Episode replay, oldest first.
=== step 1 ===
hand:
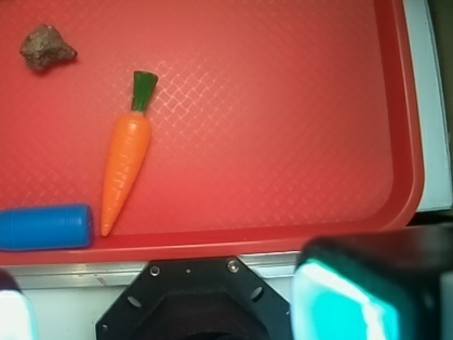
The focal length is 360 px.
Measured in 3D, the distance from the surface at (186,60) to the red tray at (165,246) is 156 mm.
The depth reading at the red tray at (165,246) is 267 mm.
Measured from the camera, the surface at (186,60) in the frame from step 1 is 301 mm away.
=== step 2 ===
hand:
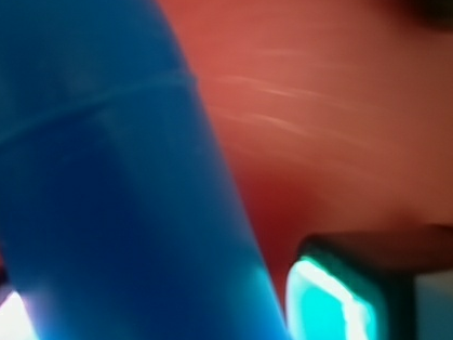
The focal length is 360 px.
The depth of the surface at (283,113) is 114 mm.
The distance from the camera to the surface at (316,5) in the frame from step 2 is 110 mm.
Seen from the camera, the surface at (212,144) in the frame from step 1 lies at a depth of 299 mm.
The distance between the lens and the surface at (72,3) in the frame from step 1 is 285 mm.
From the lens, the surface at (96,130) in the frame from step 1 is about 282 mm away.
